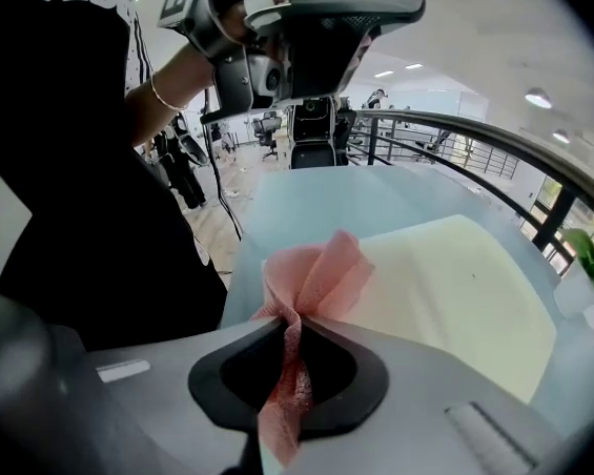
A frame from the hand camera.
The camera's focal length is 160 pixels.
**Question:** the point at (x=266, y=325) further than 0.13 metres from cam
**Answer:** no

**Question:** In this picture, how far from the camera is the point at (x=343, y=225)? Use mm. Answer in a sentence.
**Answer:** In this image, the depth of the point at (x=343, y=225) is roughly 301 millimetres.

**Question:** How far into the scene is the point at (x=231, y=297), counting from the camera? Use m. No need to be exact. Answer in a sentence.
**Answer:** The z-distance from the camera to the point at (x=231, y=297) is 0.20 metres.

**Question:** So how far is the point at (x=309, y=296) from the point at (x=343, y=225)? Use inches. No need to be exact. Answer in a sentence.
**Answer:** Between the point at (x=309, y=296) and the point at (x=343, y=225), the distance is 8 inches.

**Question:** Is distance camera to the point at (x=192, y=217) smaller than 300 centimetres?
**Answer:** yes

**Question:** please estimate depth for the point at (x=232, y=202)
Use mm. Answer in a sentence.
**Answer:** Relative to the camera, the point at (x=232, y=202) sits at a depth of 2210 millimetres.

